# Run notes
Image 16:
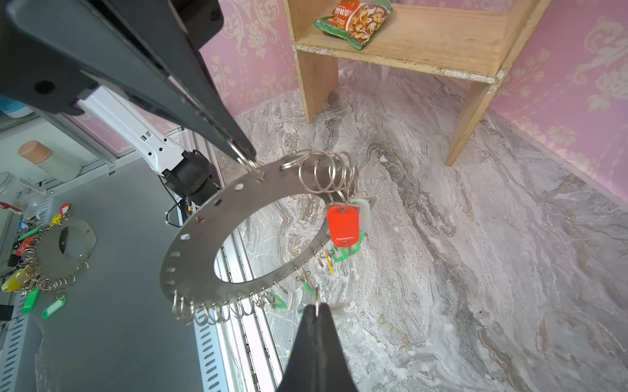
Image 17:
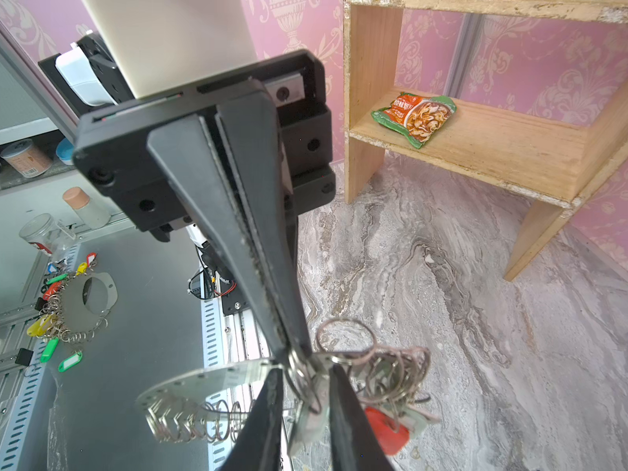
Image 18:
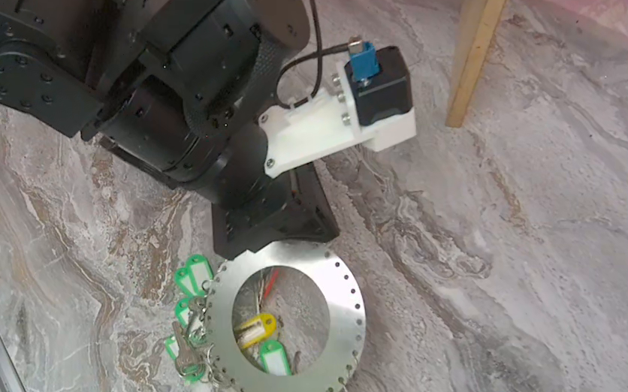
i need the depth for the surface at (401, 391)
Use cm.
44.0 cm
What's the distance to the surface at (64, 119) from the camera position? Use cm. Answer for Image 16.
55.9 cm
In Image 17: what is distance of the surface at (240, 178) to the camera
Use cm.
8.3 cm
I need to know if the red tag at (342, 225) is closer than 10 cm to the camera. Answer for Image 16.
no
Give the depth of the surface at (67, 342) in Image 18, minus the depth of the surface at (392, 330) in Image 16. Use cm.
6.2 cm
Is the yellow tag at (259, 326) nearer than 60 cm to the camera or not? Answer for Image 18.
yes
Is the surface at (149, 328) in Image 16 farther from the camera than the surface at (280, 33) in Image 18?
yes
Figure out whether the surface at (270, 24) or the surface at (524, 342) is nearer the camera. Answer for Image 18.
the surface at (270, 24)
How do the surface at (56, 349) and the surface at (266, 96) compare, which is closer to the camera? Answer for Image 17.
the surface at (266, 96)
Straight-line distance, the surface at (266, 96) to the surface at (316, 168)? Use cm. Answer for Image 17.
5.1 cm
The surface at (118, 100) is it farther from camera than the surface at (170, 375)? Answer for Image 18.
no
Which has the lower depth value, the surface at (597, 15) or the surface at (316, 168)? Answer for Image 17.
the surface at (316, 168)
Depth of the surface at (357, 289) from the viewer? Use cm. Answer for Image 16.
41.8 cm
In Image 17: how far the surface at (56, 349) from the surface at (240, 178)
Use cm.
76.6 cm
